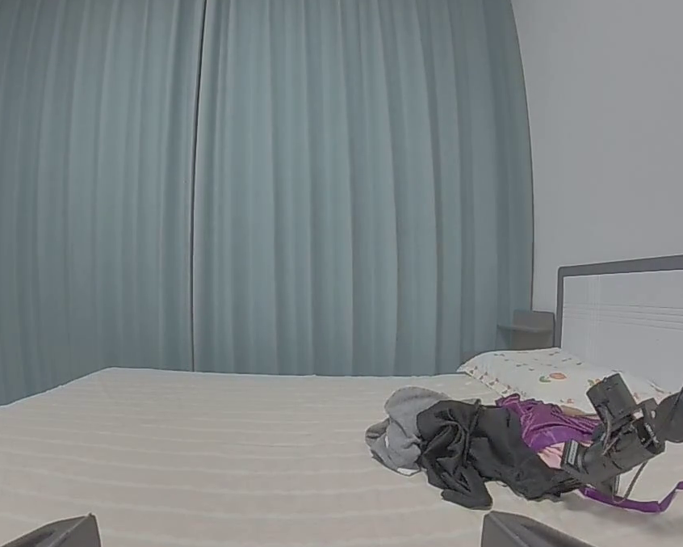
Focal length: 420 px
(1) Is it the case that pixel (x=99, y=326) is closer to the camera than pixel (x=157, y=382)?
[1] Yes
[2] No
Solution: 2
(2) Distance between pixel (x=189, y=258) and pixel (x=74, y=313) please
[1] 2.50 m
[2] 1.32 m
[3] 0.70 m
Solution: 3
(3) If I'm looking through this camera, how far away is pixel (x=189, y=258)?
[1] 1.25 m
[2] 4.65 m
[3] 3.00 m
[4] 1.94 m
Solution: 4
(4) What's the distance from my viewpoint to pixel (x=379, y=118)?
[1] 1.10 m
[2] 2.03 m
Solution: 2
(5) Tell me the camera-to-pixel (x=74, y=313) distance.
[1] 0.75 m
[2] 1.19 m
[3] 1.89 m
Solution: 3
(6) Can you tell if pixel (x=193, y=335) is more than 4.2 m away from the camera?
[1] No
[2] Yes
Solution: 1
